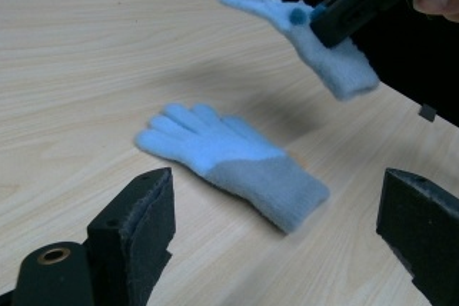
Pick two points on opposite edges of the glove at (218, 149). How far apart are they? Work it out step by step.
Actual size ≈ 13.1 cm
Edges: (159, 115), (316, 206)
Apparent size = sqrt((316 - 159)^2 + (206 - 115)^2) = 181 px
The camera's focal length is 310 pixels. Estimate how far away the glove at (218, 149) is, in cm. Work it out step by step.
Distance from the camera = focal length * actual size / apparent size = 310 * 13.1 / 181 = 22.4 cm
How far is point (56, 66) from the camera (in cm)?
24.4
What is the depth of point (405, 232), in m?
0.09
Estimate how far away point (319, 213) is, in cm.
21.9
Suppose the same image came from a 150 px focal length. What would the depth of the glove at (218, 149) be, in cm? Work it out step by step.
Distance from the camera = focal length * actual size / apparent size = 150 * 13.1 / 181 = 10.9 cm
